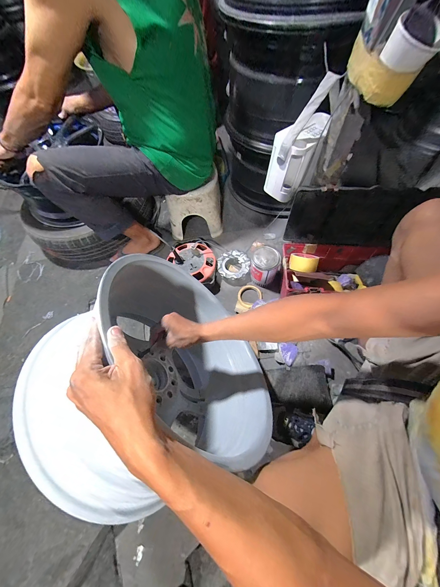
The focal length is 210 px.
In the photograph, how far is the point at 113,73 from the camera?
52.1cm

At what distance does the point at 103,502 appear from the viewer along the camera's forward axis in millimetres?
325

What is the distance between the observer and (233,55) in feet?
2.122

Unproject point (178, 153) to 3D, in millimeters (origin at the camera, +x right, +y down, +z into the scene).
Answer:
(-125, -422, 625)

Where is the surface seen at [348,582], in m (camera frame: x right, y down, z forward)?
(0.117, 0.264, 0.189)

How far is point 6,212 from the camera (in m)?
1.087

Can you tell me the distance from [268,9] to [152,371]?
0.912 m

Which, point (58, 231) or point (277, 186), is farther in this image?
point (58, 231)

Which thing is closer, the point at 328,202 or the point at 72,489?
the point at 72,489

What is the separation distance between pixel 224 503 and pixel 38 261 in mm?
1176

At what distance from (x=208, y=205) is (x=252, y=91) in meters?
0.362

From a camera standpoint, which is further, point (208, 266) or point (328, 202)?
point (208, 266)

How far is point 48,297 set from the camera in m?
0.871

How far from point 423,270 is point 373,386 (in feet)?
0.837

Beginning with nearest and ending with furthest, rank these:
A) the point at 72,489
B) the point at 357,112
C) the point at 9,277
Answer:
1. the point at 72,489
2. the point at 357,112
3. the point at 9,277

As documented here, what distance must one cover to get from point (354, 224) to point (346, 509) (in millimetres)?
675

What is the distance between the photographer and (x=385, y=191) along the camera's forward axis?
1.814 feet

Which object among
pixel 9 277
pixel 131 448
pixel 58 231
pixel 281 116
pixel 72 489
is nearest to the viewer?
pixel 131 448

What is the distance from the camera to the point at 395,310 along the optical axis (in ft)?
0.813

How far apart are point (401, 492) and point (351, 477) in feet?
0.207

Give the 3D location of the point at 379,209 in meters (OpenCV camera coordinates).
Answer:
(0.459, -0.243, 0.597)

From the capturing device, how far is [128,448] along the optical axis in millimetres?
187

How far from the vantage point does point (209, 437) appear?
472 millimetres
